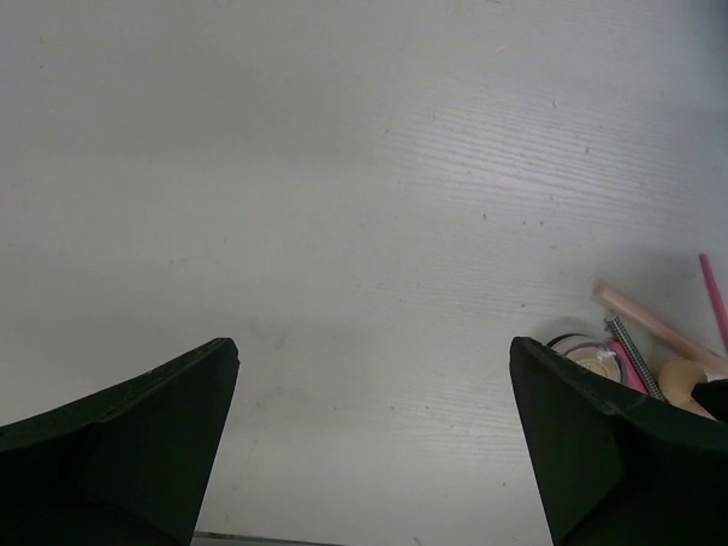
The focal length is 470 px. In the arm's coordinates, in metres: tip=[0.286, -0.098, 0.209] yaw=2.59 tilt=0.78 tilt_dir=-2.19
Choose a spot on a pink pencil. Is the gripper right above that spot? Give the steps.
Pink pencil: pixel (715, 295)
Where the gripper would land: (362, 286)
Error right in the picture ≈ 0.275 m
Error up in the picture ≈ -0.010 m
Picture right, in the arm's axes = (cos(yaw), sin(yaw)) = (cos(2.59), sin(2.59)) = (-0.852, 0.524)
Picture up, in the arm's axes = (-sin(yaw), cos(yaw)) = (-0.524, -0.852)
Move = error right × picture right + error up × picture up = 0.275 × (-0.852, 0.524) + (-0.010) × (-0.524, -0.852) = (-0.229, 0.153) m
Target = tip + move = (0.286, -0.098) + (-0.229, 0.153) = (0.057, 0.055) m
Distance to move = √((-0.229)² + 0.153²) = 0.275 m
Lined up (within 0.02 m)? 0.275 ≥ 0.02, so no
